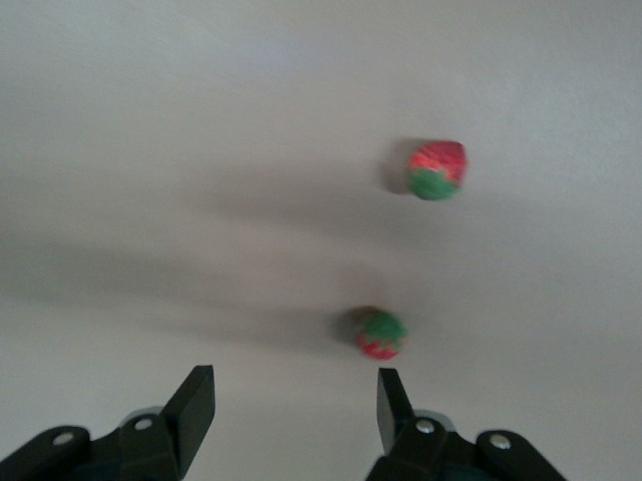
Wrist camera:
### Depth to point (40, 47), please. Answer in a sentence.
Seen from the camera, point (40, 47) lies at a depth of 18.7 cm.

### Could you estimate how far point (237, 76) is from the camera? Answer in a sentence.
From where the picture was taken, point (237, 76) is about 20.2 cm away.

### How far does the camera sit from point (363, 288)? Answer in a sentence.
Point (363, 288) appears at a camera distance of 25.6 cm.

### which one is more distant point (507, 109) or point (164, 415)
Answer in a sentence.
Looking at point (507, 109) and point (164, 415), the one further back is point (507, 109).

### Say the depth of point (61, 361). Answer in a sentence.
Along the camera's viewing axis, point (61, 361) is 24.6 cm out.

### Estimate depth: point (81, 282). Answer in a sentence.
Along the camera's viewing axis, point (81, 282) is 23.0 cm out.

